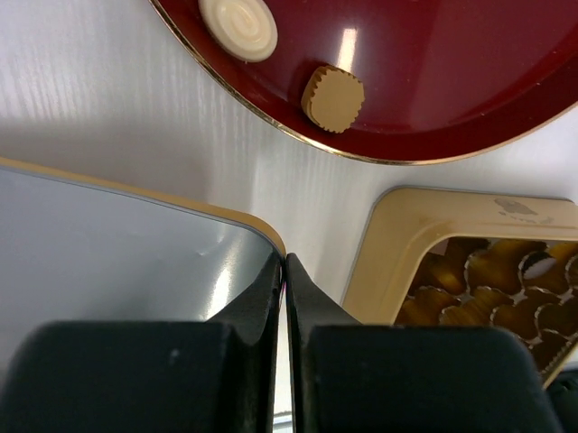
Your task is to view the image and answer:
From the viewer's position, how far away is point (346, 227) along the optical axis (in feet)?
0.777

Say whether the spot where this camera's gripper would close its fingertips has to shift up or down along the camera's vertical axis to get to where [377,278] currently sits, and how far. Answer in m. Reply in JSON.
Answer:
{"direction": "down", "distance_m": 0.019}

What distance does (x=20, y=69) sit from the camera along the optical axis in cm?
15.3

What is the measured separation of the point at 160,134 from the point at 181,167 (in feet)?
0.066

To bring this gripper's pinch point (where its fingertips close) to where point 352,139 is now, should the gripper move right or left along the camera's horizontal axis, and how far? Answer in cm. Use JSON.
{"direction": "right", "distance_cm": 3.7}

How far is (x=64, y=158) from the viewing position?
0.175 metres

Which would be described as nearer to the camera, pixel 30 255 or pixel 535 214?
pixel 30 255

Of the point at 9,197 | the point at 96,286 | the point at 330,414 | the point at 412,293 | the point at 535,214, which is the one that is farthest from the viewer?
the point at 535,214

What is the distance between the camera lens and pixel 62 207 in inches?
6.34

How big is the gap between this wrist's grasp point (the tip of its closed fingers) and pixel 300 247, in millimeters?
88

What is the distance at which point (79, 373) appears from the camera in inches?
1.24

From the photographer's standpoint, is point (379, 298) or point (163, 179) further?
point (379, 298)

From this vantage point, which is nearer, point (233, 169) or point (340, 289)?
point (233, 169)

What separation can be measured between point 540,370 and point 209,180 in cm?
30.9

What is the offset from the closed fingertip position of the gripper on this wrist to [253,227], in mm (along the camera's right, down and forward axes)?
(-12, -14, 3)

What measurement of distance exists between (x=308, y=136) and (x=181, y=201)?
0.066m

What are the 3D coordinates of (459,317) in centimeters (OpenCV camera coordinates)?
(12.3, 7.2, 25.5)

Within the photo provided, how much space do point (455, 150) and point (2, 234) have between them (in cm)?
23.9

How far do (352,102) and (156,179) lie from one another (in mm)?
110

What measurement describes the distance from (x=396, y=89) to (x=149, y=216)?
0.144m

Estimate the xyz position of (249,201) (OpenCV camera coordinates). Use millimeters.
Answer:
(-24, -10, 211)

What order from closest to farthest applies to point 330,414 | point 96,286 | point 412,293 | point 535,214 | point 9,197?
point 330,414, point 9,197, point 96,286, point 412,293, point 535,214

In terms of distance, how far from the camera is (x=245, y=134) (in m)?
0.191

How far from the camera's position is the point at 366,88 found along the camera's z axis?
18.9 cm

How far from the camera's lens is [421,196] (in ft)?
0.729

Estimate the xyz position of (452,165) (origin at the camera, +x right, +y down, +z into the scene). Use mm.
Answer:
(106, -35, 231)

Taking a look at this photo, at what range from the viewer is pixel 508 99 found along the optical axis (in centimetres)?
20.9
